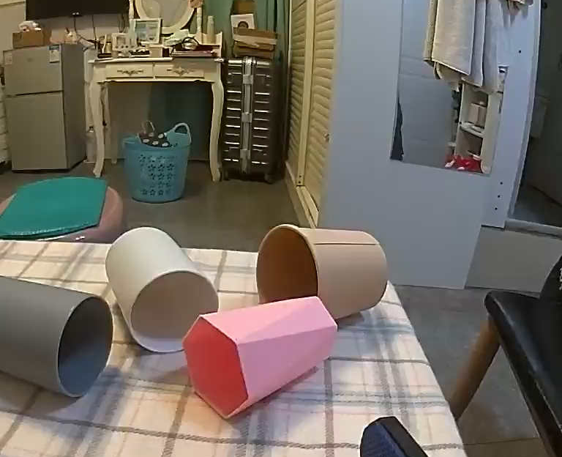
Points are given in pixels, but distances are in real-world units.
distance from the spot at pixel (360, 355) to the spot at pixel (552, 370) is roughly 312 mm
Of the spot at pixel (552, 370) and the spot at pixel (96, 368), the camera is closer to the spot at pixel (96, 368).
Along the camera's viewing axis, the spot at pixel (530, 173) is 2699 mm out.
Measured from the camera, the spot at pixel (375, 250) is 389 mm away.
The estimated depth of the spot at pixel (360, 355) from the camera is 354 mm.
